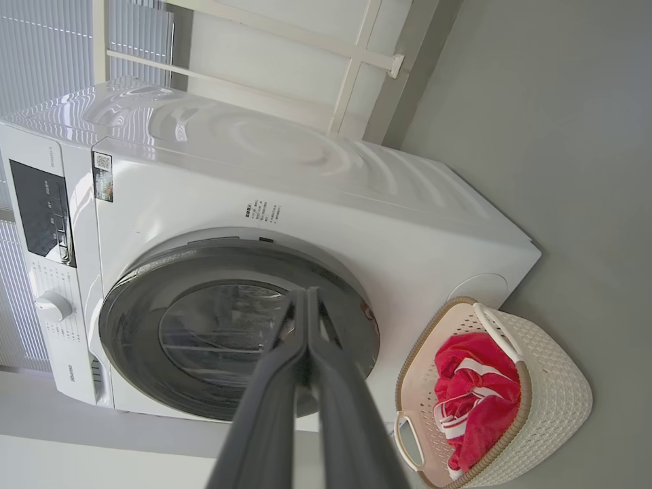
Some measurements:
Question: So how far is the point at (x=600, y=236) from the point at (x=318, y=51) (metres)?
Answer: 1.147 m

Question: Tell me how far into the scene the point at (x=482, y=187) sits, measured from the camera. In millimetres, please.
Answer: 808 mm

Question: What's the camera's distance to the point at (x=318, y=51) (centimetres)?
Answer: 130.9 cm

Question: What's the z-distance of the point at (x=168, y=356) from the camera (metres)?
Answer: 0.609 m

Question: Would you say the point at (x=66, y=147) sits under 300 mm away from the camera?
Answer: no

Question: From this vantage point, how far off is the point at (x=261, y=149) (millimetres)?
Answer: 612 mm

